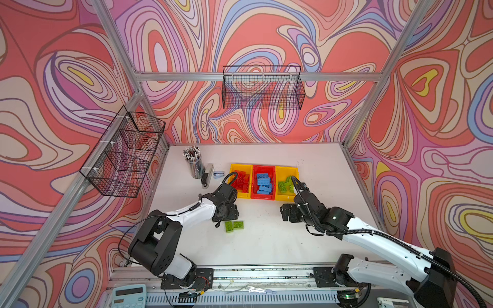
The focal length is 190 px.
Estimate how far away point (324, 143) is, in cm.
130.7
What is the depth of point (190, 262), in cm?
64.0
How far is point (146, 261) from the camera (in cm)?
43.2
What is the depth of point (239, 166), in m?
1.036
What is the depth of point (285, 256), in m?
0.808
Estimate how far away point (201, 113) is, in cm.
111.7
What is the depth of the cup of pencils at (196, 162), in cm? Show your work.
Physical size ≈ 19.1 cm
Opposite edges: (189, 146), (202, 177)
Apparent size = √((202 − 189)² + (177 − 146)²) = 34 px
Depth = focal length × physical size ÷ apparent size = 190 × 19.1 ÷ 34 = 106.7 cm
